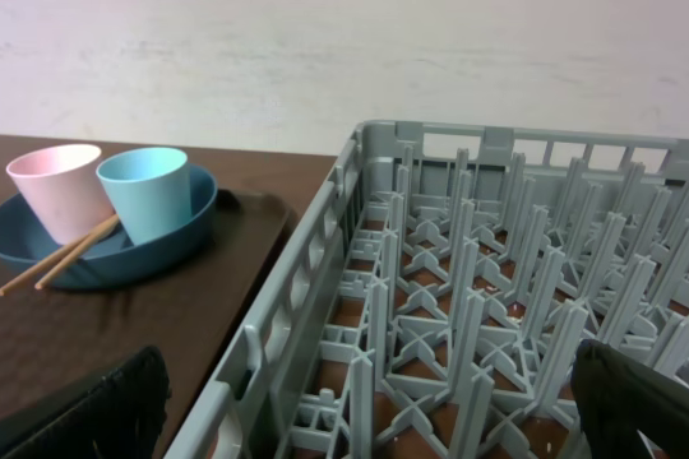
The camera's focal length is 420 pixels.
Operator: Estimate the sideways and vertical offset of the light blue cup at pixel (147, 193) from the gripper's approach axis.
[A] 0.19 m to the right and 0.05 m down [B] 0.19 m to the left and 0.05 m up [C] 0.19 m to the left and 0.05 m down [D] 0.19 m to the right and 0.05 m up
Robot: [C]
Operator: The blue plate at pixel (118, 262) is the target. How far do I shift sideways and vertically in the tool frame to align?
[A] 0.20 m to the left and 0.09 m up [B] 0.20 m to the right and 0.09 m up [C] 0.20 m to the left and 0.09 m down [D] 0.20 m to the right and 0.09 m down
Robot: [C]
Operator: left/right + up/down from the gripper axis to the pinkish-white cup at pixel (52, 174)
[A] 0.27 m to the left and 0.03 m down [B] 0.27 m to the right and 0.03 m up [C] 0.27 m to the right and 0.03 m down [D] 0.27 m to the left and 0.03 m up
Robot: [A]
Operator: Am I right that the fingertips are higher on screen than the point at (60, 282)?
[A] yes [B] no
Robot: [B]
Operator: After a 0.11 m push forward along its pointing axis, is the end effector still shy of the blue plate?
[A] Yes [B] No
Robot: [A]
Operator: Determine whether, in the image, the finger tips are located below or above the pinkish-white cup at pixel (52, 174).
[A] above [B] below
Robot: [B]
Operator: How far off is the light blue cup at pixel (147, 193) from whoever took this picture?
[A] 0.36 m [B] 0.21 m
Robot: [A]
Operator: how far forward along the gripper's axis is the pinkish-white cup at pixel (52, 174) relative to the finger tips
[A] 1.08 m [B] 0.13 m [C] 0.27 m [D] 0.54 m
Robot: [C]
